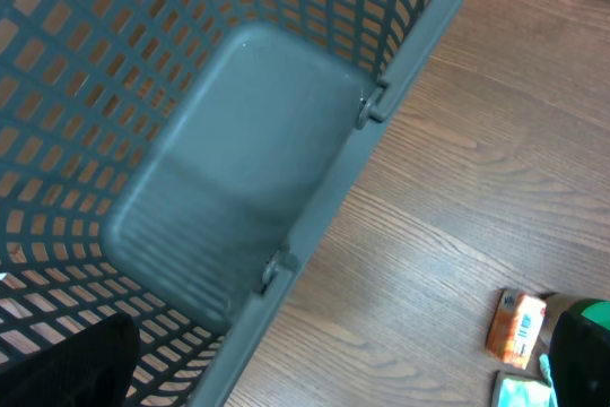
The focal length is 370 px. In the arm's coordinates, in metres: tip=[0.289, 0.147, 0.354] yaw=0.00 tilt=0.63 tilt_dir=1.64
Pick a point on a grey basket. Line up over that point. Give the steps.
Grey basket: at (175, 133)
Going straight down, the gripper lands at: (346, 282)
Error right in the image: about -0.217 m
Error up in the image: about 0.183 m
Image right, in the arm's axes = (cos(yaw), sin(yaw)) = (cos(0.00), sin(0.00)) = (1.000, 0.000)
Image up, in the arm's axes = (-sin(yaw), cos(yaw)) = (0.000, 1.000)
Move = error right * image right + error up * image up = -0.217 * (1.000, 0.000) + 0.183 * (0.000, 1.000) = (-0.217, 0.183) m
New position = tip + move = (0.289, 0.147) + (-0.217, 0.183) = (0.072, 0.330) m
Distance to move = sqrt((-0.217)^2 + 0.183^2) = 0.284 m
Already lined up (within 0.02 m)? 0.284 >= 0.02, so no
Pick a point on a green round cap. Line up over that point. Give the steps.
Green round cap: at (609, 314)
Going straight down, the gripper lands at: (346, 282)
Error right in the image: about 0.254 m
Error up in the image: about -0.025 m
Image right, in the arm's axes = (cos(yaw), sin(yaw)) = (cos(0.00), sin(0.00)) = (1.000, 0.000)
Image up, in the arm's axes = (-sin(yaw), cos(yaw)) = (0.000, 1.000)
Move = error right * image right + error up * image up = 0.254 * (1.000, 0.000) + (-0.025) * (0.000, 1.000) = (0.254, -0.025) m
New position = tip + move = (0.289, 0.147) + (0.254, -0.025) = (0.543, 0.122) m
Distance to move = sqrt(0.254^2 + (-0.025)^2) = 0.255 m
Already lined up (within 0.02 m)? 0.255 >= 0.02, so no
